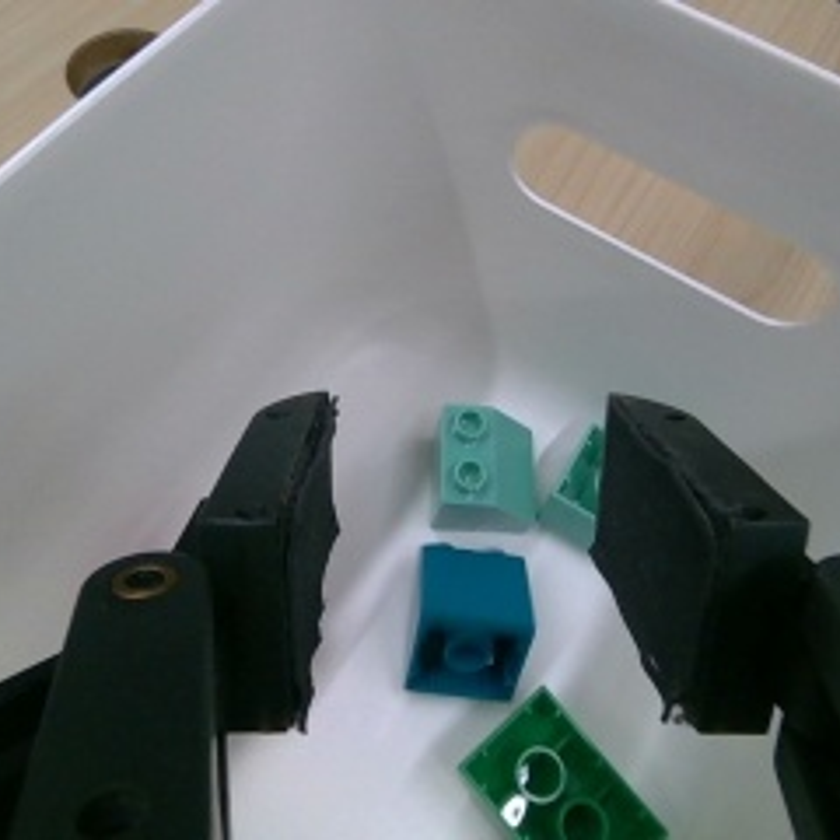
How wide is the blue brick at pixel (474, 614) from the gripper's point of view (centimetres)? The span of the blue brick at pixel (474, 614) from edge to edge is 3.2 centimetres.
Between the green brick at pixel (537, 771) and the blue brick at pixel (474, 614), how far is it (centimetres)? A straight line from the blue brick at pixel (474, 614) to the green brick at pixel (537, 771) would be 4.3 centimetres long.
